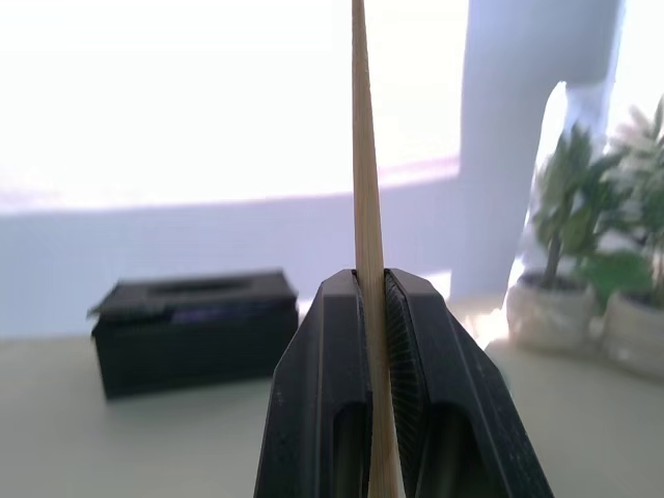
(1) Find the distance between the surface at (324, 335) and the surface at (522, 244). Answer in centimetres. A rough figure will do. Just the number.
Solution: 54
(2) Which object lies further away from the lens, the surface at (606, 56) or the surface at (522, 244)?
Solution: surface at (606, 56)
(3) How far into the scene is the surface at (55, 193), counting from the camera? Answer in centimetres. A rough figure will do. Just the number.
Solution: 69
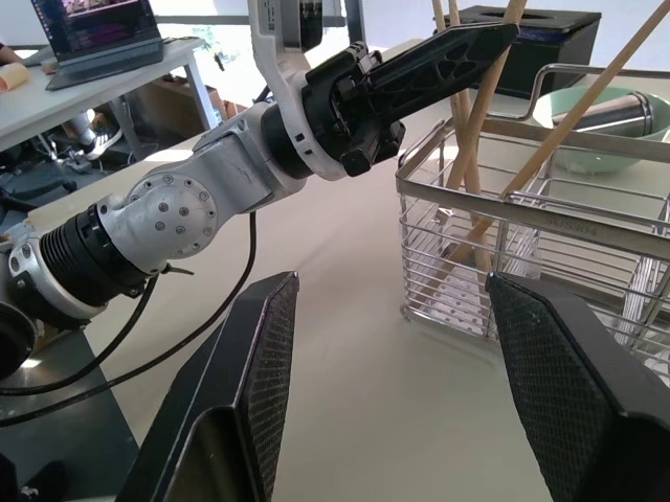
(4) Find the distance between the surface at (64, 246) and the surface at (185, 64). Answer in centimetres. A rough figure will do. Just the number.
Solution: 122
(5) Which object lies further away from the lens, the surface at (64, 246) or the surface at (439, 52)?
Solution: surface at (64, 246)
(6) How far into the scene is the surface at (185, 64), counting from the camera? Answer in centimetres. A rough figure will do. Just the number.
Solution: 128
